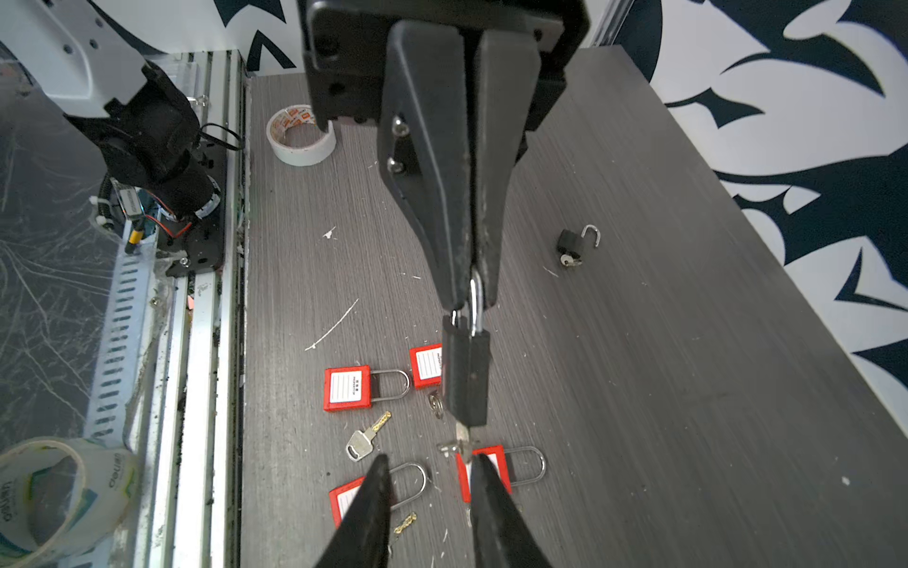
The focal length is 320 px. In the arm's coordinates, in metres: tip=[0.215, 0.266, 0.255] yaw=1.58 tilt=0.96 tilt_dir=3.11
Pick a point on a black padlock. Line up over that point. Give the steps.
Black padlock: at (467, 374)
Where the gripper would land: (414, 469)
Offset right in the image ≈ 0.011 m
Offset up in the image ≈ 0.025 m
Image right, in the arm's axes = (cos(yaw), sin(yaw)) = (cos(1.58), sin(1.58)) = (-0.009, 1.000)
Image up, in the arm's axes = (-sin(yaw), cos(yaw)) = (-1.000, -0.009)
Move = offset right × image right + offset up × image up = 0.011 × (-0.009, 1.000) + 0.025 × (-1.000, -0.009) = (-0.025, 0.011) m
Target = tip + move = (0.215, 0.266) + (-0.025, 0.011) = (0.190, 0.277) m
Length of the move = √((-0.025)² + 0.011²) = 0.027 m
Lined up before moving (within 0.02 m)? 0.027 ≥ 0.02, so no
